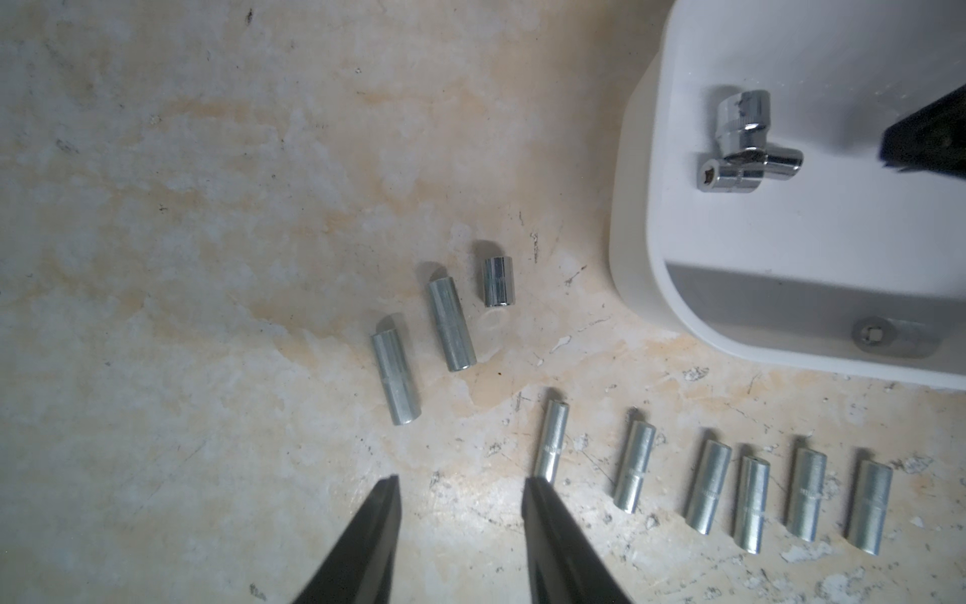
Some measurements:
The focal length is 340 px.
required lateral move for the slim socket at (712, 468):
right
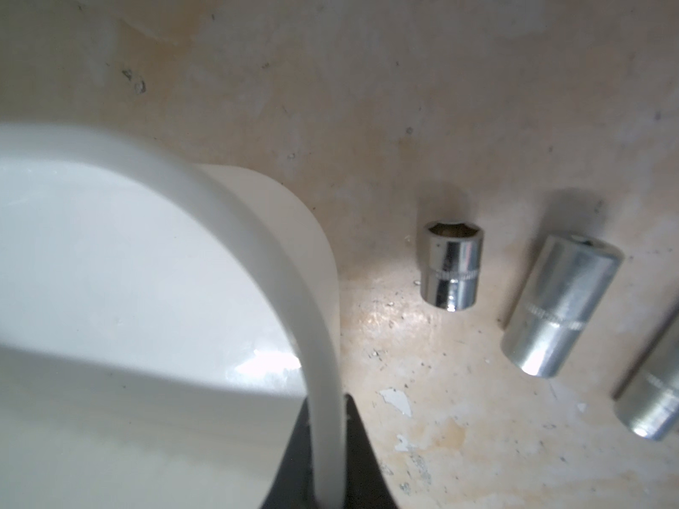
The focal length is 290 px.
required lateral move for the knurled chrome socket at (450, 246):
right
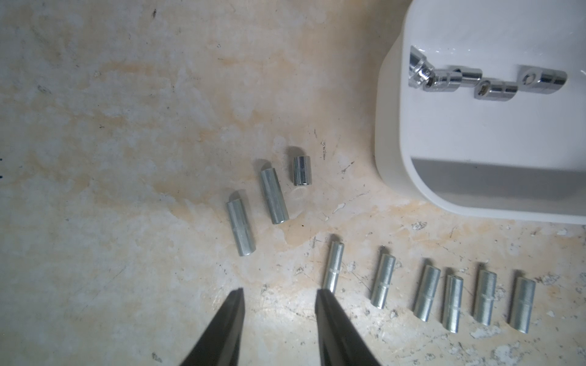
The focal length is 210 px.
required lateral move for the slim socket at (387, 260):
right
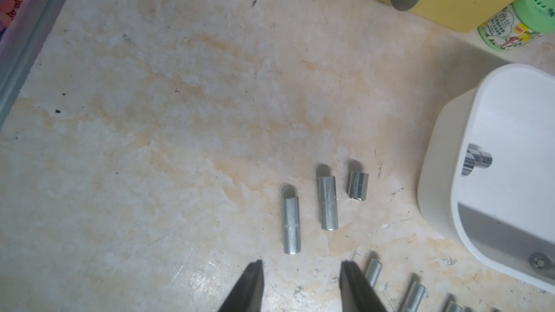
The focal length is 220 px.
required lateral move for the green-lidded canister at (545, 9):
right
